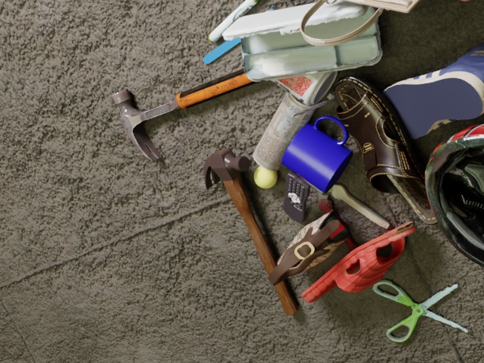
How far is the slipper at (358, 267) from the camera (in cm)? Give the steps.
Edge pixels: (303, 300), (416, 226)
Actual size across the view ≈ 21.8 cm
Size in pixels = sqrt((416 - 303)^2 + (300 - 226)^2) = 135 px
Focal length ≈ 700 px
Depth = focal length * actual size / size in pixels = 700 * 21.8 / 135 = 113.0 cm
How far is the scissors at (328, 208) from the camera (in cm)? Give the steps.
Edge pixels: (288, 245), (390, 226)
Actual size across the view ≈ 17.1 cm
Size in pixels = sqrt((390 - 288)^2 + (245 - 226)^2) = 104 px
Depth = focal length * actual size / size in pixels = 700 * 17.1 / 104 = 115.1 cm
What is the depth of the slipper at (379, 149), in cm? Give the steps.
Edge pixels: (355, 77), (423, 222)
Actual size across the view ≈ 23.9 cm
Size in pixels = sqrt((423 - 355)^2 + (222 - 77)^2) = 160 px
Depth = focal length * actual size / size in pixels = 700 * 23.9 / 160 = 104.6 cm
